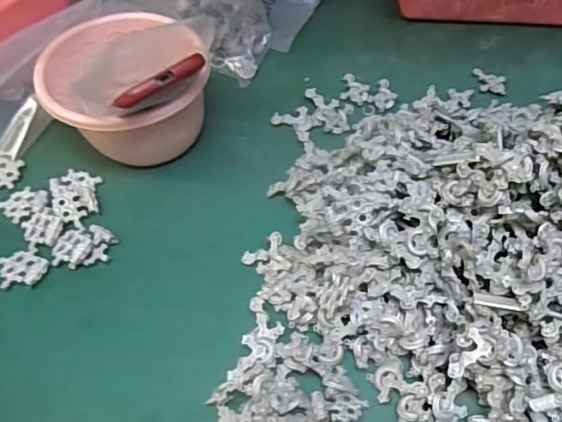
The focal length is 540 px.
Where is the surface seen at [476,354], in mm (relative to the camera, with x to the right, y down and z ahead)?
(145, 106, 368)

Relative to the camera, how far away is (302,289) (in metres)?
0.46

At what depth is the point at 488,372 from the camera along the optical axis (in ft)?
1.20

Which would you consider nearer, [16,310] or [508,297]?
[508,297]

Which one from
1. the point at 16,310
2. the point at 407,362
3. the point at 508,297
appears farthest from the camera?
the point at 16,310

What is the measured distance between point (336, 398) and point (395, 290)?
0.10 m

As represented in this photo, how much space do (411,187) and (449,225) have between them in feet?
0.17

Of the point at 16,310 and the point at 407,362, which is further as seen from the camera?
the point at 16,310

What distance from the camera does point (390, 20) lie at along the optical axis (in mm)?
703

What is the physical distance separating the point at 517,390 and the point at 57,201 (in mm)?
447

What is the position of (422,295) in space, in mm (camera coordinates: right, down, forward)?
(115, 69, 415)

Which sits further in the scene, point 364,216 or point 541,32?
point 541,32

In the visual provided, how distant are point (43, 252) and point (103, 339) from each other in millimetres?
105

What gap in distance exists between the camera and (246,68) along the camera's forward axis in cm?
65.6

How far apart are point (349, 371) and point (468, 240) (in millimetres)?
143

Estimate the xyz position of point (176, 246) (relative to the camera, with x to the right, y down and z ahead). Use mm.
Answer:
(-91, 36, 523)

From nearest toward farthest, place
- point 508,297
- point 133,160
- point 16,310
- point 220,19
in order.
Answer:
point 508,297 < point 16,310 < point 133,160 < point 220,19

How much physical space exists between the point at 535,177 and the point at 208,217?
0.30 metres

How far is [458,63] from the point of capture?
0.64 m

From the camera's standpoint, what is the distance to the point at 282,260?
487 mm

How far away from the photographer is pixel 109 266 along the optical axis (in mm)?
519

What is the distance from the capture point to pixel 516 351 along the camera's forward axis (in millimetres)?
355

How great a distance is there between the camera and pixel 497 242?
41.7 cm
